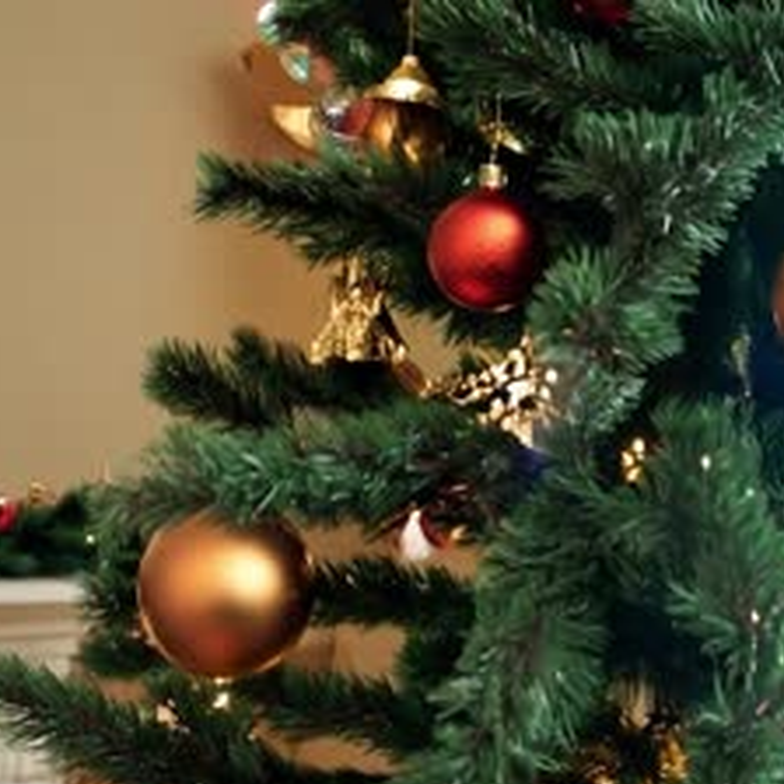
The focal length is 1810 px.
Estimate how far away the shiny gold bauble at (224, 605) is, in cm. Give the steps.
Opposite edges: (136, 595), (310, 595)
Actual span ≈ 7.7 cm
Apparent span = 310 - 136 = 174 px
Depth = focal length * actual span / apparent span = 1810 * 7.7 / 174 = 80.1 cm
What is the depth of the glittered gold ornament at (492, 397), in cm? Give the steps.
Opposite edges: (439, 385), (534, 440)
Actual span ≈ 4.6 cm
Apparent span = sqrt((534 - 439)^2 + (440 - 385)^2) = 110 px
Depth = focal length * actual span / apparent span = 1810 * 4.6 / 110 = 75.7 cm
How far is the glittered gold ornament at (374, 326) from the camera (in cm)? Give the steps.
Opposite edges: (309, 346), (428, 383)
Actual span ≈ 6.5 cm
Apparent span = sqrt((428 - 309)^2 + (383 - 346)^2) = 125 px
Depth = focal length * actual span / apparent span = 1810 * 6.5 / 125 = 94.1 cm
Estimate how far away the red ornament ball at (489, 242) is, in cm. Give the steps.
Opposite edges: (482, 187), (482, 312)
Actual span ≈ 5.5 cm
Apparent span = 312 - 187 = 125 px
Depth = focal length * actual span / apparent span = 1810 * 5.5 / 125 = 79.6 cm
